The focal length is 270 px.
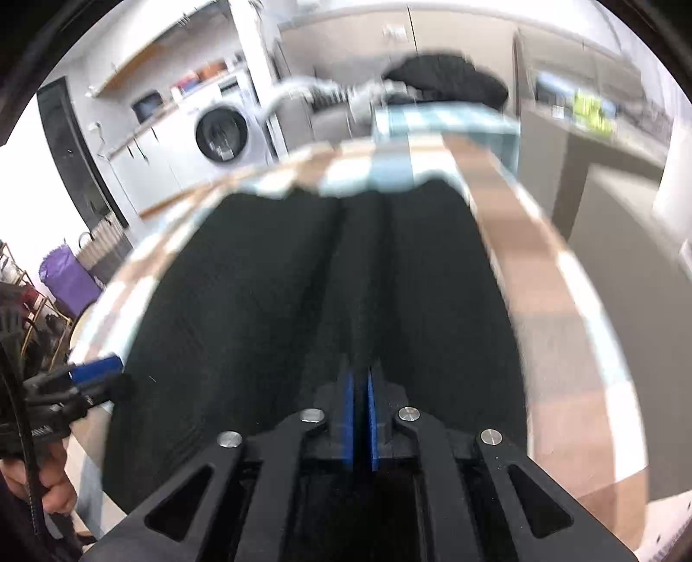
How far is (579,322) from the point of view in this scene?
162mm

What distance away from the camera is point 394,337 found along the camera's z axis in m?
0.162

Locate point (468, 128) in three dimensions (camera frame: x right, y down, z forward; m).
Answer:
(0.452, -0.677, 0.824)

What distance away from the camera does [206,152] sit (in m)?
1.684

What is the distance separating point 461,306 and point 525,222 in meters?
0.173

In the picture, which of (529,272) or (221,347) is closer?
(221,347)

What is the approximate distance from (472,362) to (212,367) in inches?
6.61

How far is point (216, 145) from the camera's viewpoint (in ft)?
5.571

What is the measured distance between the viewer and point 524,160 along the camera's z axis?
0.706 metres

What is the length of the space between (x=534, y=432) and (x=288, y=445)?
15.3cm

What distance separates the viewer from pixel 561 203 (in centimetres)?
53.1

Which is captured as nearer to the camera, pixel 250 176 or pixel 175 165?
pixel 250 176

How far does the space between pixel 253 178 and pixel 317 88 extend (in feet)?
4.895

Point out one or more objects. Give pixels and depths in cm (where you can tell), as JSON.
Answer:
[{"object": "garment", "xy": [242, 302], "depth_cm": 18.5}, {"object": "purple basket", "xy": [65, 276]}]

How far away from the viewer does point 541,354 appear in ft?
0.514

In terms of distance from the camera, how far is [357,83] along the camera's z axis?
1526 millimetres

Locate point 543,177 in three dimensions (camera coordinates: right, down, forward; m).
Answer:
(0.563, -0.362, 0.582)

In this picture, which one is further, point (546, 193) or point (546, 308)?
point (546, 193)
